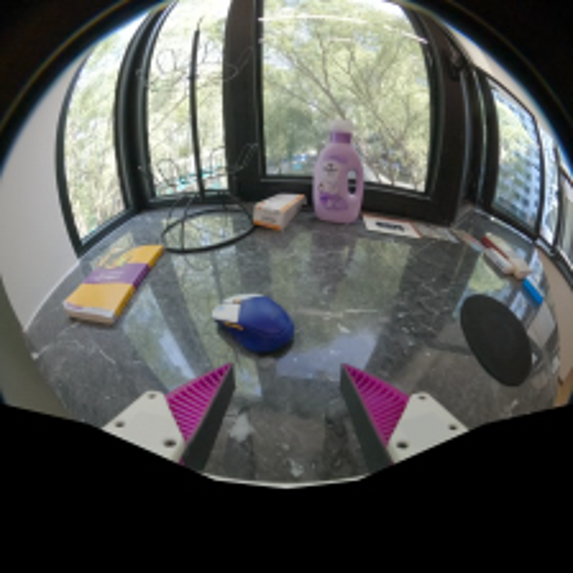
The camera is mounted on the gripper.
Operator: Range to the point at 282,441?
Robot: Around 0.170 m.
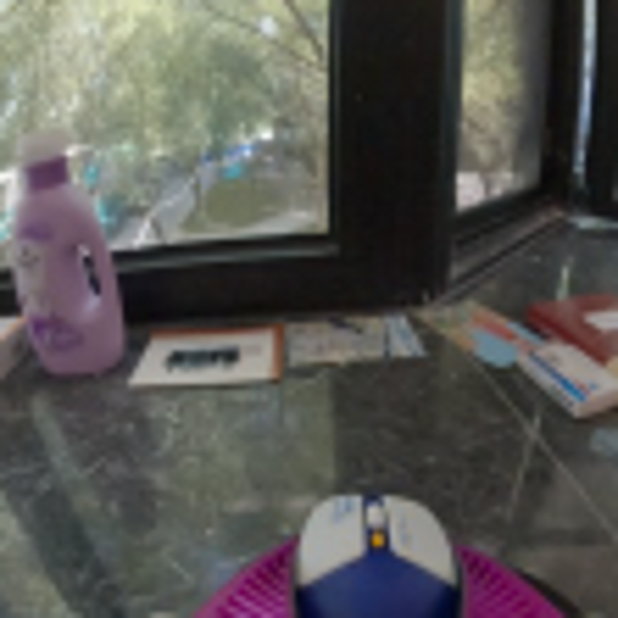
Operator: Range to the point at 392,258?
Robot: Around 0.588 m.
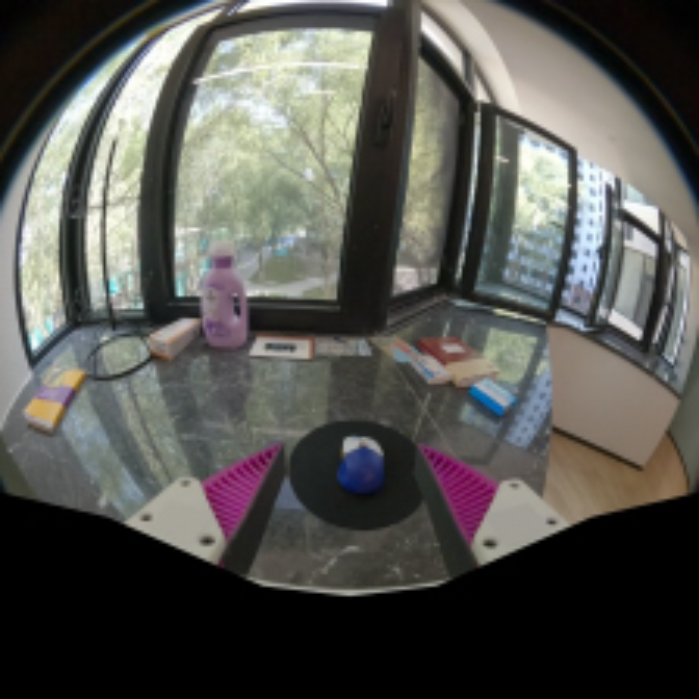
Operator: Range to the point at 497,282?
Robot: Around 1.272 m.
